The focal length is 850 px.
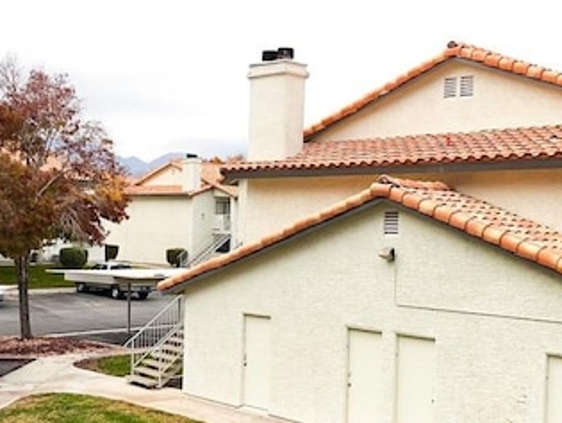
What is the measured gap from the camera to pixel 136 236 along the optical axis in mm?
56595

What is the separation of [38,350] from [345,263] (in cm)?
1329

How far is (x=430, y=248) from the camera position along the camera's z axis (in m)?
14.4

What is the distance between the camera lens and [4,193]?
24.1 m

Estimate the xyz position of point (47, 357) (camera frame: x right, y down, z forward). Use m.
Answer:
(-6.68, 4.20, 24.42)

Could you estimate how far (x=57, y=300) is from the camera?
40.3 metres

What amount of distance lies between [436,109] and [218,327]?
6.83 metres

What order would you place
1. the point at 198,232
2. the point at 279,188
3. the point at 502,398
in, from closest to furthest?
the point at 502,398 < the point at 279,188 < the point at 198,232

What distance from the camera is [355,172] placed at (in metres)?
18.0

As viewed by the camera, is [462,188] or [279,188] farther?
[279,188]

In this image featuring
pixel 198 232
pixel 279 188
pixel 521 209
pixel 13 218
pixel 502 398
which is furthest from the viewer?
pixel 198 232

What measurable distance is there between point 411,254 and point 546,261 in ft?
8.89

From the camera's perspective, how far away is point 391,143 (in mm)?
19255

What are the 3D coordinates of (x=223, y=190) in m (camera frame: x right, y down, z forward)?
(-3.49, -1.29, 52.92)

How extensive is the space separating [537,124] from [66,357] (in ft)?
48.2

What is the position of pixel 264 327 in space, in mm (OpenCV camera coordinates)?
(-327, 2389, 17414)

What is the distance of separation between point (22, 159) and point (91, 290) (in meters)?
18.5

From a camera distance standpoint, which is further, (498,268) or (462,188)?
(462,188)

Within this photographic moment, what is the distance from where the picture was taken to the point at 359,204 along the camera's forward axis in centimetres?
1524

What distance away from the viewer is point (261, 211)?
20427mm

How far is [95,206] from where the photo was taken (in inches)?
1062

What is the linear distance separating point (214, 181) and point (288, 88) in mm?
33744

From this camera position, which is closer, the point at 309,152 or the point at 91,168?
the point at 309,152
